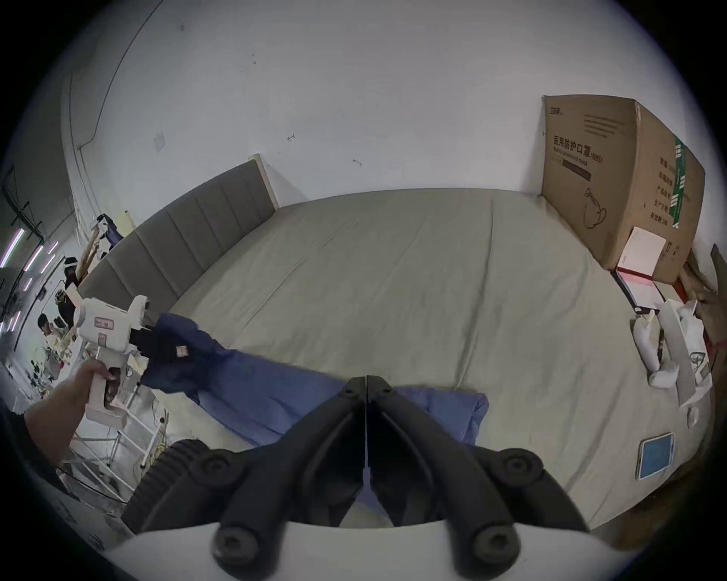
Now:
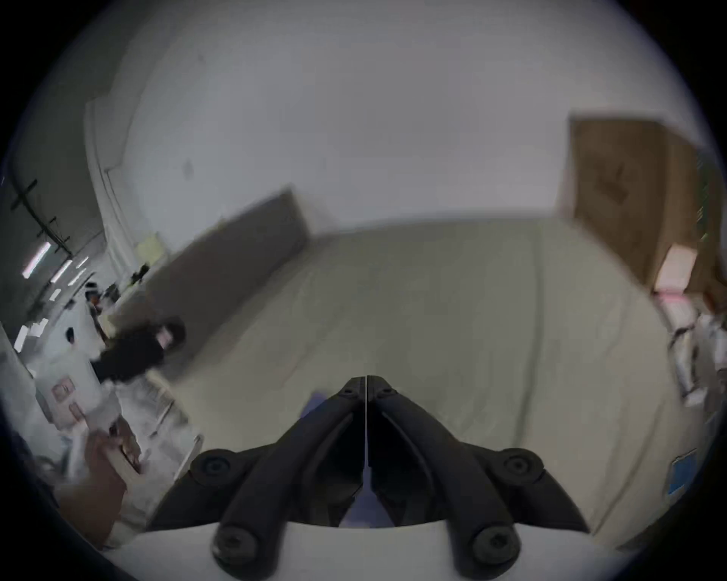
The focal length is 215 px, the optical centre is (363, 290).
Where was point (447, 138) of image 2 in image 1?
[415, 117]
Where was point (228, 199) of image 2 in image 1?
[197, 172]
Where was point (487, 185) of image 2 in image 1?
[452, 165]
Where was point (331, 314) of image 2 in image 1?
[283, 276]
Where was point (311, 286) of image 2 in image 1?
[268, 252]
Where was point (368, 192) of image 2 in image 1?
[333, 166]
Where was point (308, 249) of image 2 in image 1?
[271, 219]
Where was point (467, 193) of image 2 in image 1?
[431, 171]
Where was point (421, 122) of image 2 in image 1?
[391, 100]
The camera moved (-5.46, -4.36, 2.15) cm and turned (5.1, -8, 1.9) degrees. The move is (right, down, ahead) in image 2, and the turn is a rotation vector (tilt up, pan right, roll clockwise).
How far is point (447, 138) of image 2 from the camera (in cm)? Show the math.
Same point in image 1: (415, 117)
Lens distortion: too large to triangulate
Estimated depth: about 73.5 cm
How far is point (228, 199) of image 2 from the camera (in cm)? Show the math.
Same point in image 1: (197, 172)
Lens distortion: too large to triangulate
Estimated depth: about 142.9 cm
